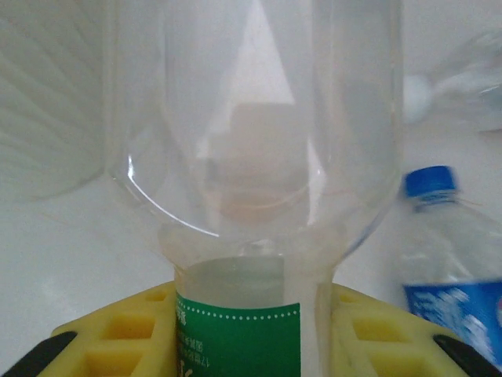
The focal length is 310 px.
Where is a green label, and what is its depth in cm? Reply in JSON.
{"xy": [223, 342], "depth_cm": 5.9}
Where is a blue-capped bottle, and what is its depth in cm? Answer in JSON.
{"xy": [450, 261], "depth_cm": 17.2}
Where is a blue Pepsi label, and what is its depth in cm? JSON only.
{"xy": [467, 309], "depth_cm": 16.0}
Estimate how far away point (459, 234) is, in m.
0.18
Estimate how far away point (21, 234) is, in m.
0.24
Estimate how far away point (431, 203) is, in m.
0.20
